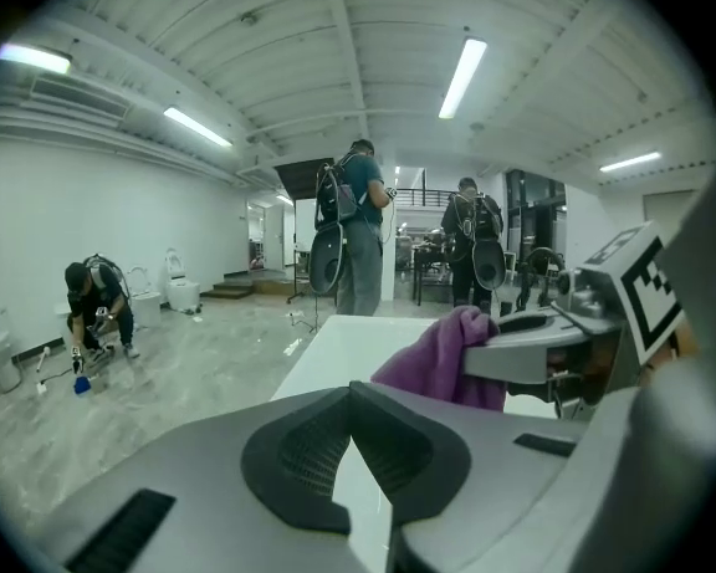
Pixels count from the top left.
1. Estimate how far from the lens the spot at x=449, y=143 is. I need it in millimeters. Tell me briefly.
The estimated depth of the spot at x=449, y=143 from the camera is 2597 mm.
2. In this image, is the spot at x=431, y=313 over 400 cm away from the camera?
no
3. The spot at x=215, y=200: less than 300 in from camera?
yes
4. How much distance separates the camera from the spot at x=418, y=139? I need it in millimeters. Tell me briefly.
The range from the camera to the spot at x=418, y=139 is 2611 mm.
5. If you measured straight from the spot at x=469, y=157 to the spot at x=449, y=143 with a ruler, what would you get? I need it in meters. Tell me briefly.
The spot at x=469, y=157 and the spot at x=449, y=143 are 0.496 m apart.
